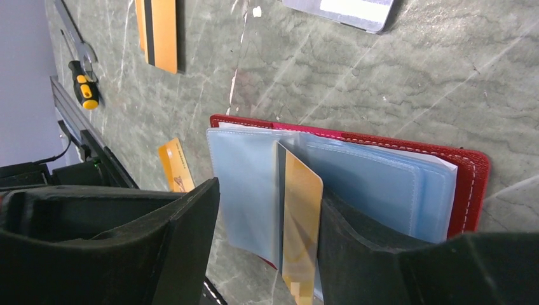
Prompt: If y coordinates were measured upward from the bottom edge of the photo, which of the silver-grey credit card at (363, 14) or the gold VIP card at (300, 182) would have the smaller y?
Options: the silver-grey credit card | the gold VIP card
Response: the gold VIP card

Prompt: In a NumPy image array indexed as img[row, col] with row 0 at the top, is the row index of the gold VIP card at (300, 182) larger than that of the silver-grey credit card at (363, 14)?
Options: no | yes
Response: yes

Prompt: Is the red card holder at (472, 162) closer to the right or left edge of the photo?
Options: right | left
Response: right

